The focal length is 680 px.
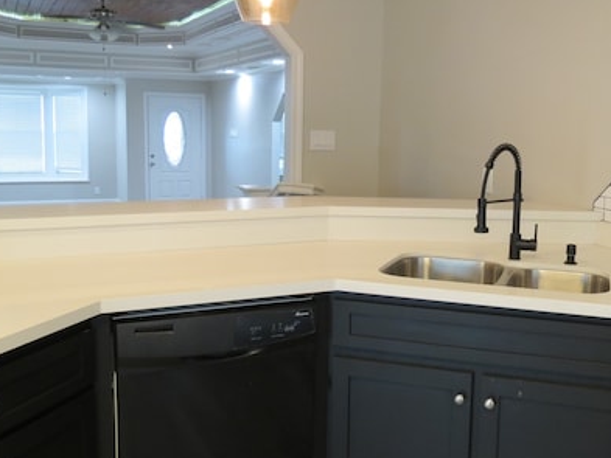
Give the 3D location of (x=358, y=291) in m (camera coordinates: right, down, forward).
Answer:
(0.16, 0.19, 2.04)

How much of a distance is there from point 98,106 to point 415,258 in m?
11.5

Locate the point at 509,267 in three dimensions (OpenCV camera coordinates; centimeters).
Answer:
(71, 14, 232)

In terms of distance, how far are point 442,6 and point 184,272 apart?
2280 millimetres

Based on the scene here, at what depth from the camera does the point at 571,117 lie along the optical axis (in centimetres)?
281

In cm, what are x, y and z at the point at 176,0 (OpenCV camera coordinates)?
(-125, -224, 682)

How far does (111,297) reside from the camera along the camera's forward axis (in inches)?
72.4

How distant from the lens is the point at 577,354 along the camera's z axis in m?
1.83

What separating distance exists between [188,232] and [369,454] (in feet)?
3.27

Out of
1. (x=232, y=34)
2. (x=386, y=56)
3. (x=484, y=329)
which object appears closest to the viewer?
(x=484, y=329)

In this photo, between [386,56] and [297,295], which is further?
[386,56]

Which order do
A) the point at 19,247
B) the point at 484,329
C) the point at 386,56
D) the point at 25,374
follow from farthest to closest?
1. the point at 386,56
2. the point at 19,247
3. the point at 484,329
4. the point at 25,374

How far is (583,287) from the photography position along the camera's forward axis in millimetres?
2248

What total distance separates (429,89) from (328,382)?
84.8 inches

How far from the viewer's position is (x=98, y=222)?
7.82 feet

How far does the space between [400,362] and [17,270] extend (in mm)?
1176

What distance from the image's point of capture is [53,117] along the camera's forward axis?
42.6 feet

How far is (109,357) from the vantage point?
1.87 meters

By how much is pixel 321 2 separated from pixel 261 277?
2442mm

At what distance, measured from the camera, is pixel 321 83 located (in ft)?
13.4

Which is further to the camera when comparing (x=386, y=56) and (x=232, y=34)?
(x=232, y=34)

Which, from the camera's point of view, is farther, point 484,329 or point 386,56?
point 386,56

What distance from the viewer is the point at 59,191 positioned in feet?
43.5
